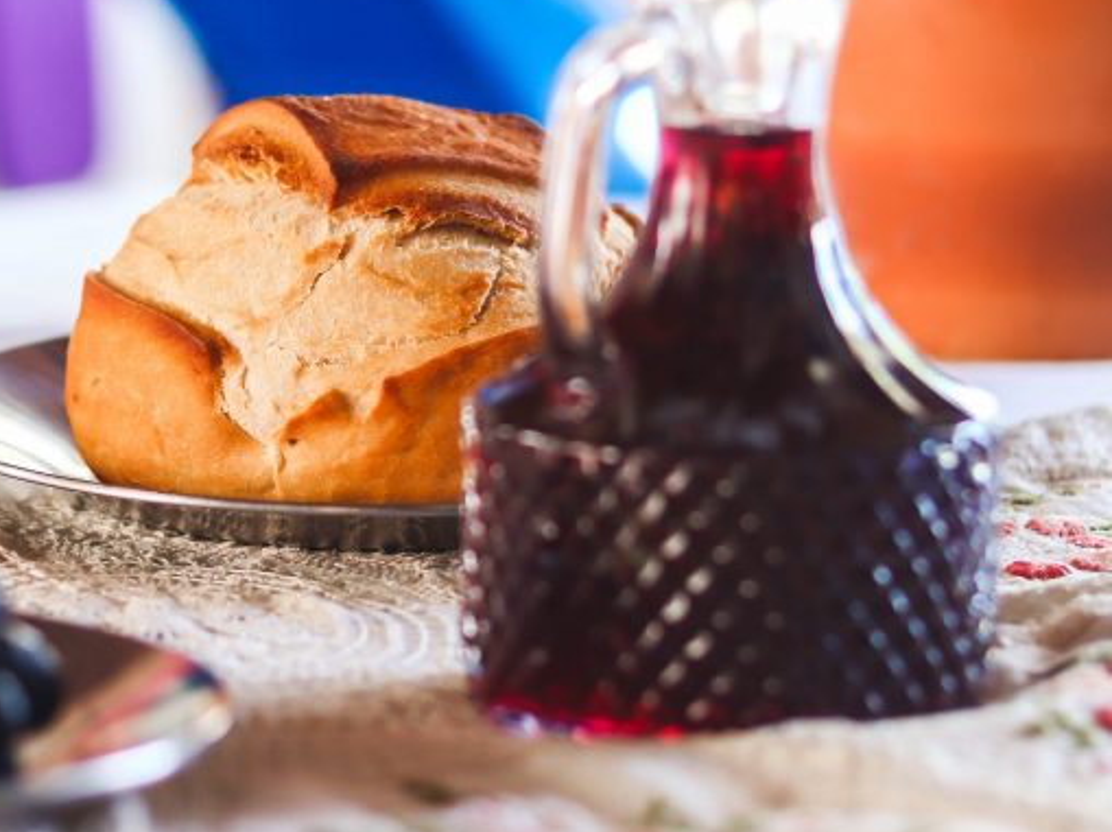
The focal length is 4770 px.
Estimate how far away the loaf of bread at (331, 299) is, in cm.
104.4
